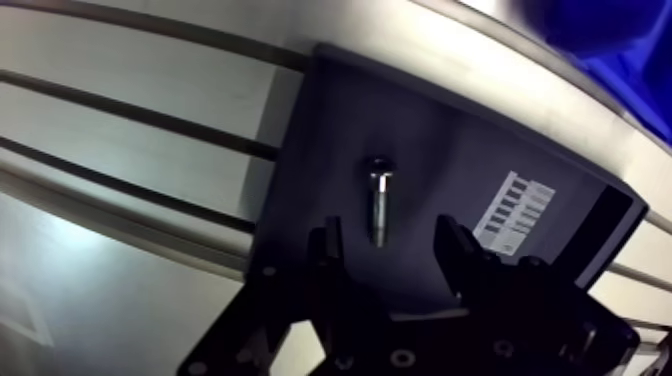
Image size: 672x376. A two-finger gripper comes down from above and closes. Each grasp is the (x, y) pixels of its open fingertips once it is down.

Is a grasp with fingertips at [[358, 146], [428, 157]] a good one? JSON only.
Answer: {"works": false, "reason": "slips"}

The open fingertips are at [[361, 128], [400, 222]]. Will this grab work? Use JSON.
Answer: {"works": false, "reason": "slips"}

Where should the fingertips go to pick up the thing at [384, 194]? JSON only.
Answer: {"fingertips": [[337, 209], [419, 208]]}

